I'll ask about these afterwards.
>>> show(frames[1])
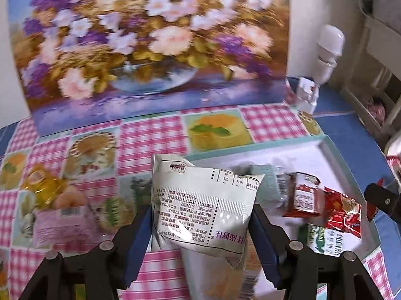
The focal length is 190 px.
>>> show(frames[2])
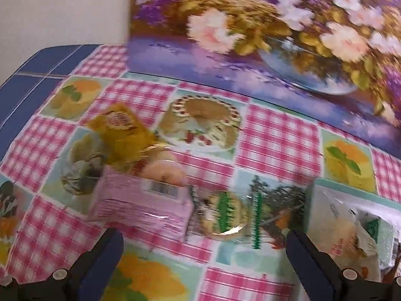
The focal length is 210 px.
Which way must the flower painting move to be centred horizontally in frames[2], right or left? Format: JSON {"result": "left"}
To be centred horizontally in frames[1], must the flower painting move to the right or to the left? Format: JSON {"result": "right"}
